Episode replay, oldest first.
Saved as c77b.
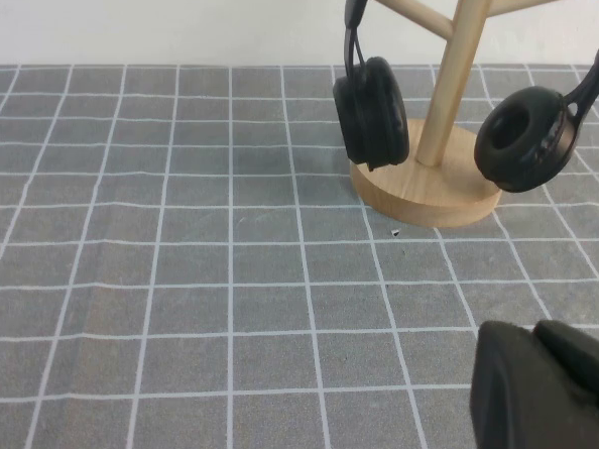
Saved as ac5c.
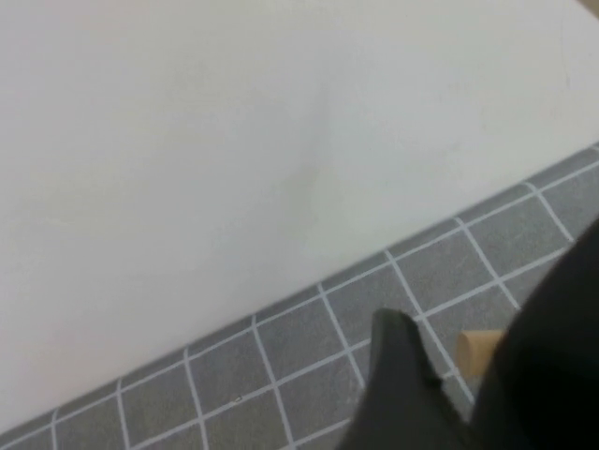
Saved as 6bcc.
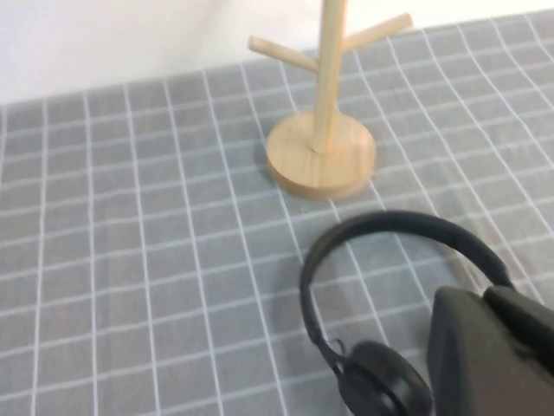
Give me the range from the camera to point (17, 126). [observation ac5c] Approximately 0.264 m
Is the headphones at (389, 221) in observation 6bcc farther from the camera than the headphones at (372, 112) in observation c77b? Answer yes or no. Yes
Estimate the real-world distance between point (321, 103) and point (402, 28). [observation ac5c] Approximately 0.054 m
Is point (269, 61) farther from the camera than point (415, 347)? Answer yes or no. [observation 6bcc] Yes
